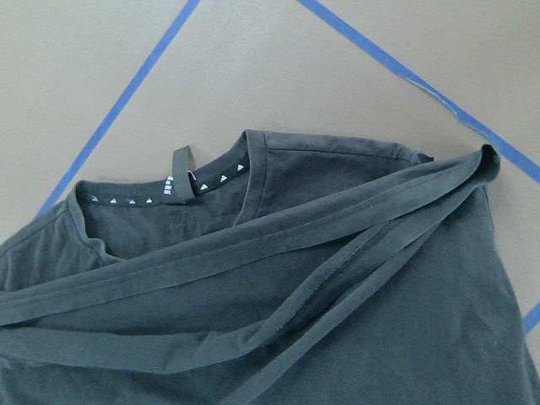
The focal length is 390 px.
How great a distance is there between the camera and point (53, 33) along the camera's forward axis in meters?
0.401

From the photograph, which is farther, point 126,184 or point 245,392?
point 126,184

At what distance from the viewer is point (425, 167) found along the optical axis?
0.291 metres

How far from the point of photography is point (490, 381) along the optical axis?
0.287m

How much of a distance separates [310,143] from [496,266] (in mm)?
172

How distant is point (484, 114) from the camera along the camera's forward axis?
30.9 centimetres

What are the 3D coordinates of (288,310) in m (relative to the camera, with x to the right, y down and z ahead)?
(0.014, 0.089, 0.317)

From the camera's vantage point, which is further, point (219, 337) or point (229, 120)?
point (229, 120)

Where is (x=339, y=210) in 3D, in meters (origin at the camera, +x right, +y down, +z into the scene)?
(0.054, 0.007, 0.309)

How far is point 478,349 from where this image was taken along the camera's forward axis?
0.291 metres

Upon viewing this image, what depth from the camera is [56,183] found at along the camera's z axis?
0.397 m

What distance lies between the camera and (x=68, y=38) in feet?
1.302

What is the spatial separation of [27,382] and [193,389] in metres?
0.178

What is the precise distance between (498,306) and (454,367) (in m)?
0.057

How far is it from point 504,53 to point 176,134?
285 mm

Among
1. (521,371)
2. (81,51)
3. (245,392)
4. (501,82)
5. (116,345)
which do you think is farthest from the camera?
(81,51)

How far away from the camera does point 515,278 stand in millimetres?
303

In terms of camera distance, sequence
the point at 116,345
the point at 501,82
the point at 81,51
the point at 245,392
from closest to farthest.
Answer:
1. the point at 501,82
2. the point at 245,392
3. the point at 116,345
4. the point at 81,51

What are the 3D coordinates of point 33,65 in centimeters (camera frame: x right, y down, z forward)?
(-24.8, -14.2, 40.6)

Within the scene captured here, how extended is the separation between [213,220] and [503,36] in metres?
0.282

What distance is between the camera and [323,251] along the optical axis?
0.323 meters

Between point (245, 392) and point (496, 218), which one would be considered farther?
point (245, 392)

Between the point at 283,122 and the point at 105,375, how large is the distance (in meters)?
0.295
